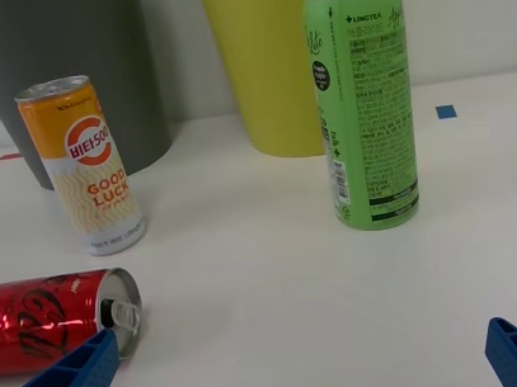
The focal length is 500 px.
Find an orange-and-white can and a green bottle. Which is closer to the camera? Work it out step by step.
Orange-and-white can: at (81, 165), depth ≈ 36.2 cm
Green bottle: at (361, 84), depth ≈ 30.8 cm
Depths: 30.8 < 36.2
Closer to the camera: green bottle
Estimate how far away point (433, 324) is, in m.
0.27
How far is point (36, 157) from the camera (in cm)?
52.1
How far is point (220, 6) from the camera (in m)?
0.45
